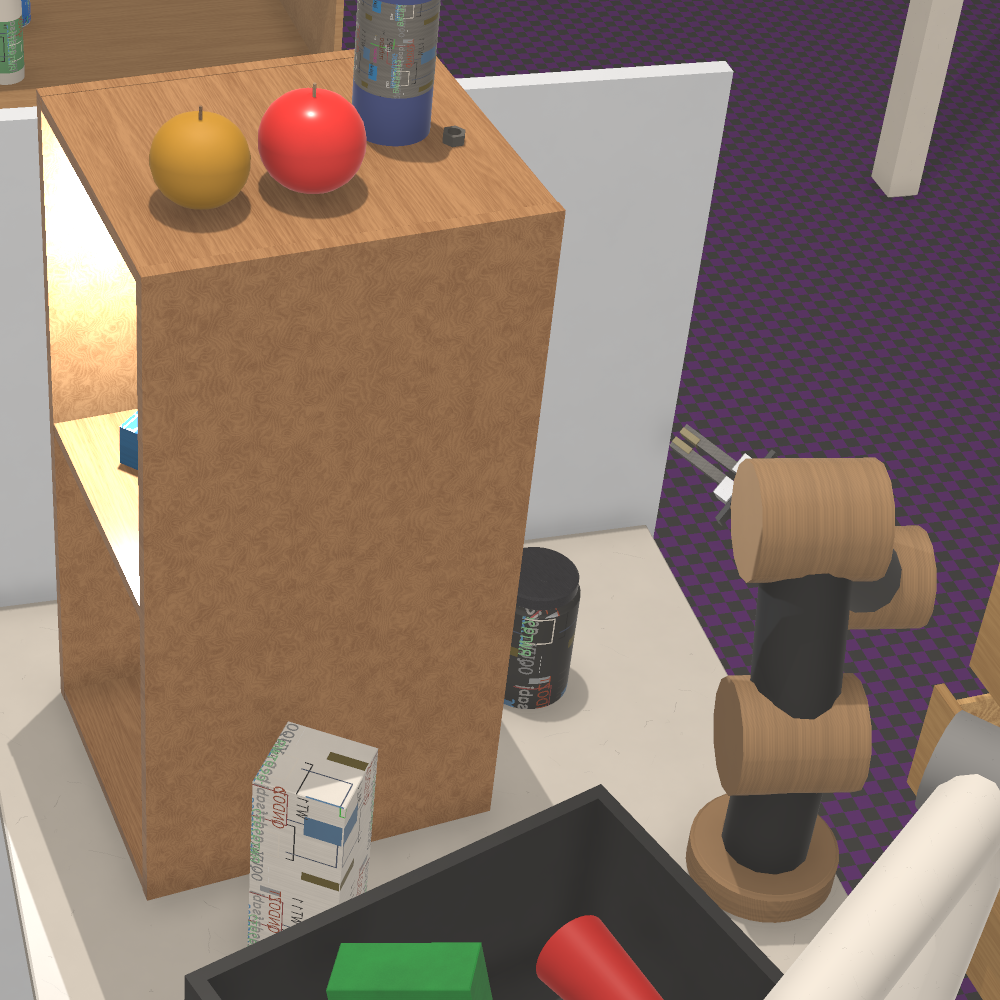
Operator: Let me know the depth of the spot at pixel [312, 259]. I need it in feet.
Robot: 5.2 feet
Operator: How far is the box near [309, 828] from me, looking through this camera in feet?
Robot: 5.8 feet
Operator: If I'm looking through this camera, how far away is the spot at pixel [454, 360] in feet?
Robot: 5.5 feet
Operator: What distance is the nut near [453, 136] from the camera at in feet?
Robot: 5.6 feet
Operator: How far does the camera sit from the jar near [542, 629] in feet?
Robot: 6.8 feet
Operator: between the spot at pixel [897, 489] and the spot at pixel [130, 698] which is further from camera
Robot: the spot at pixel [897, 489]
